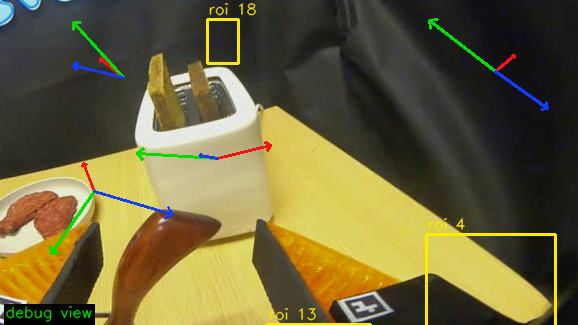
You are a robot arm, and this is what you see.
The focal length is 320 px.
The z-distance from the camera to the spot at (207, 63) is 667 millimetres.
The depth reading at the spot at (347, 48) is 742 millimetres.
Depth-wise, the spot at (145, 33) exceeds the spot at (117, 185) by 96 millimetres.
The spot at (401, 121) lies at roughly 716 millimetres from the camera.
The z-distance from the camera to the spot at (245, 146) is 292 millimetres.
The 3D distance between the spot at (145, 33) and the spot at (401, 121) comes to 623 millimetres.
